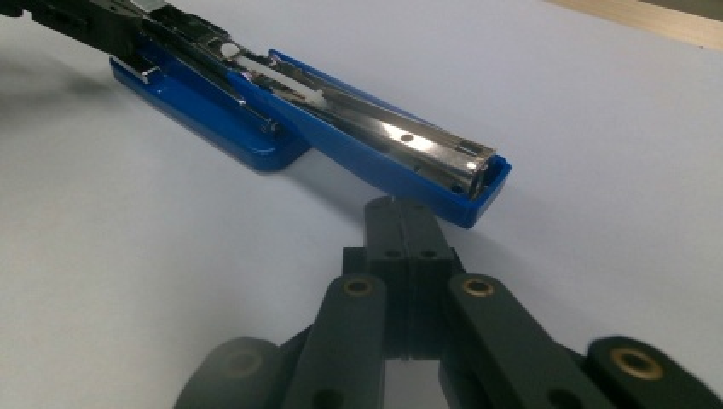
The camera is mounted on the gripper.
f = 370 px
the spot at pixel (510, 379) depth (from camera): 5 cm
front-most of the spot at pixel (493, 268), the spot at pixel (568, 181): the spot at pixel (493, 268)
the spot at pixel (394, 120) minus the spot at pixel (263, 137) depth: -3 cm
